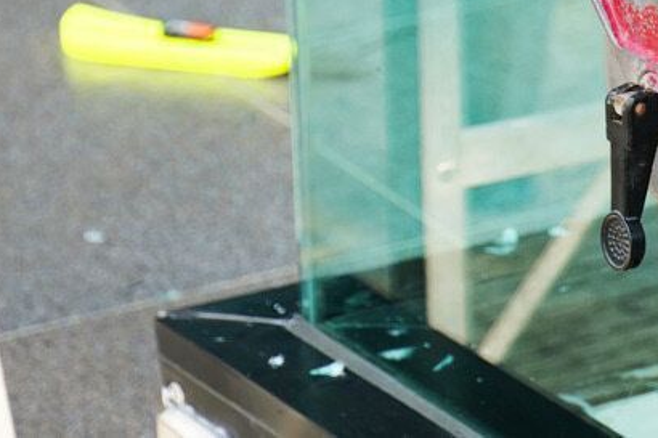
**Question:** What's the range from the camera to the black lever handle at 629,169? Answer in a sentence.
**Answer:** Looking through the camera, the black lever handle at 629,169 is about 1.50 m away.

**Question:** The yellow tool is how far from the camera? Answer in a sentence.
**Answer:** The yellow tool sits 2.39 m from the camera.

**Question:** What distance separates point 233,227 from the camera? Answer in a sentence.
**Answer:** Measured from the camera, point 233,227 is 2.19 m away.

**Question:** Please report the distance between the lens and point 519,154. Answer in a sentence.
**Answer:** In camera coordinates, point 519,154 has a depth of 1.63 m.

**Question:** Give me the depth of point 119,254. Answer in a sentence.
**Answer:** The distance between the lens and point 119,254 is 2.17 m.

**Question:** Along the viewing direction, how far away is point 188,61? Answer in a sentence.
**Answer:** The z-distance from the camera to point 188,61 is 2.38 m.

